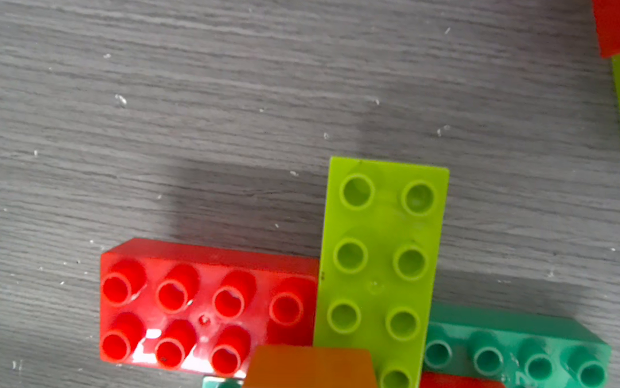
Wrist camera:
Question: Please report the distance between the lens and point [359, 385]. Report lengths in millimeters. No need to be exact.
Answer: 86 millimeters

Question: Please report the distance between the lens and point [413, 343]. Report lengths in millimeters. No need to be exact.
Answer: 105 millimeters

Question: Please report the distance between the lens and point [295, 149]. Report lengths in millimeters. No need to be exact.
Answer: 142 millimeters

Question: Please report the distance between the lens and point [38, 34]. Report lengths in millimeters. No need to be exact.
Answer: 146 millimeters

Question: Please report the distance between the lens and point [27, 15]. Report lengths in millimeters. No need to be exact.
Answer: 146 millimeters

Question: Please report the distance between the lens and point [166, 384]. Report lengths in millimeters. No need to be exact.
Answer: 158 millimeters

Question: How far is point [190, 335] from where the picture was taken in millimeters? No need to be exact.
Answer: 113 millimeters

